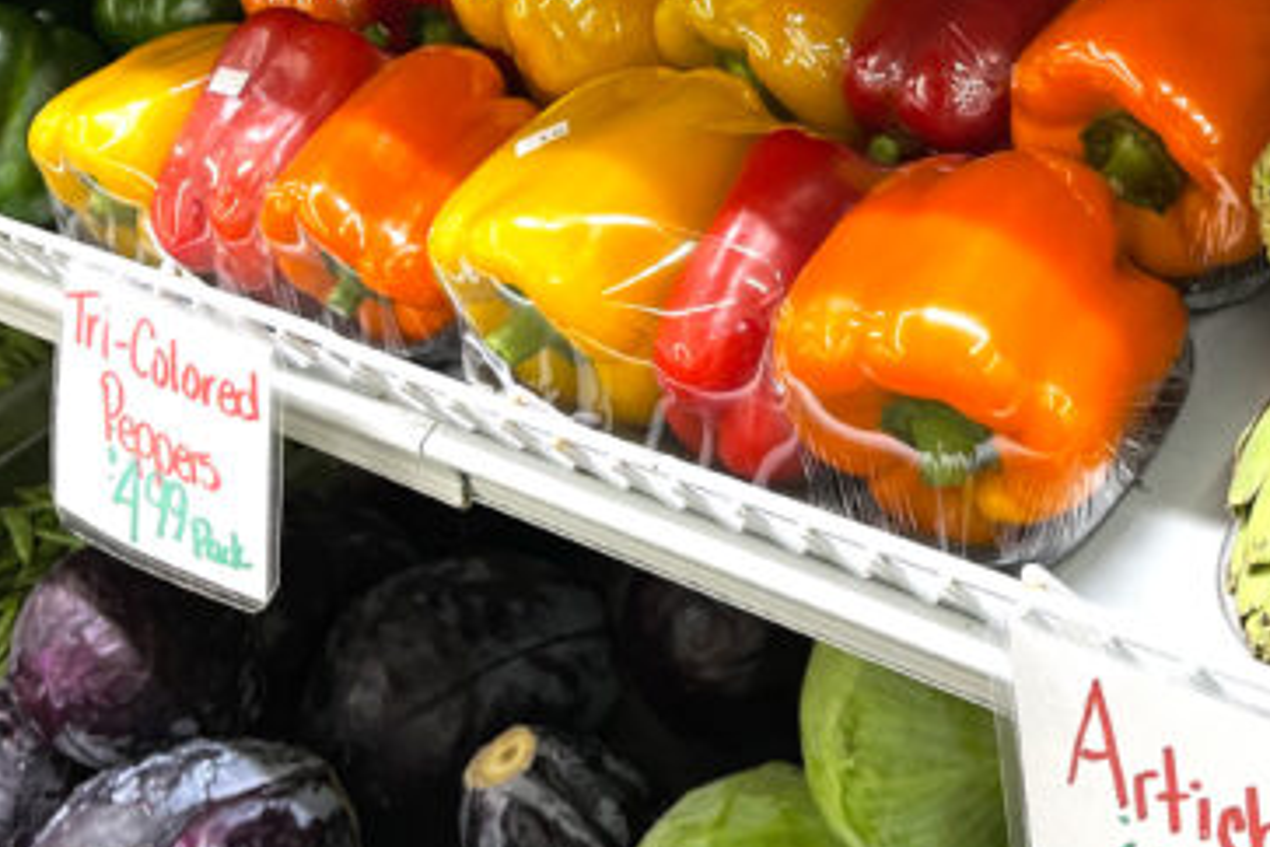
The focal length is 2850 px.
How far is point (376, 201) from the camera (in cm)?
86.7
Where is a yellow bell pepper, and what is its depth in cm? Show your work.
Location: (593, 232)
Endpoints: (509, 372), (690, 71)
Span in the image = sqrt((690 - 509)**2 + (372 - 71)**2) = 351 px
Actual span ~ 10.0 cm
Depth = focal length * actual span / span in the image = 2850 * 10.0 / 351 = 81.2 cm
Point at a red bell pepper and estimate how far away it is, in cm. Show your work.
Location: (750, 302)
Endpoints: (701, 453), (802, 131)
Span in the image = sqrt((802 - 701)**2 + (453 - 131)**2) = 337 px
Actual span ~ 9.3 cm
Depth = focal length * actual span / span in the image = 2850 * 9.3 / 337 = 78.6 cm
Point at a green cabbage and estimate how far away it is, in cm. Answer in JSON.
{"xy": [904, 775], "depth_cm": 86.9}
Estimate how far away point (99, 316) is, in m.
0.87
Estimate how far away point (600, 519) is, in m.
0.77
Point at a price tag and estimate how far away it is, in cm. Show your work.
Location: (166, 439)
Endpoints: (92, 267), (243, 607)
Span in the image = sqrt((243 - 92)**2 + (607 - 267)**2) = 372 px
Actual span ~ 11.2 cm
Depth = focal length * actual span / span in the image = 2850 * 11.2 / 372 = 85.8 cm
